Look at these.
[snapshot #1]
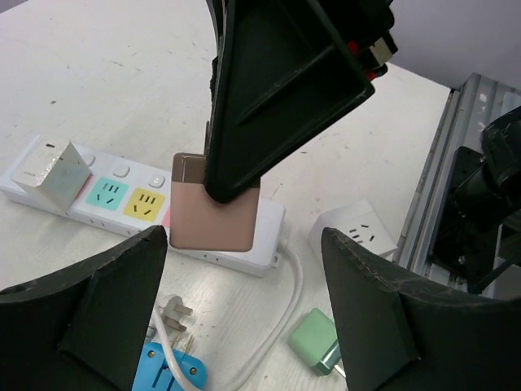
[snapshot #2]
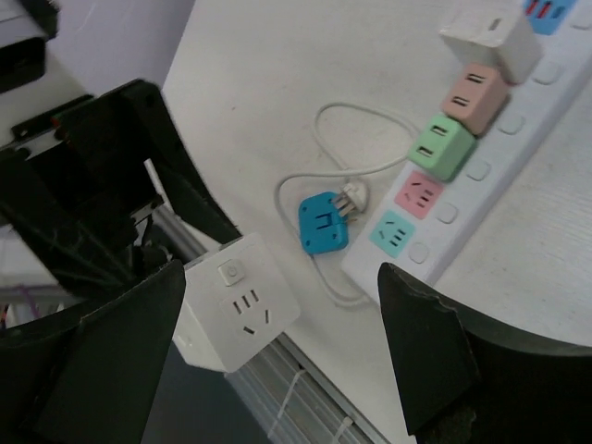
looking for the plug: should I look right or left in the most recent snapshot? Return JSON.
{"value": "right"}
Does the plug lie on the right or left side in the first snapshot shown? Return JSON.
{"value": "left"}
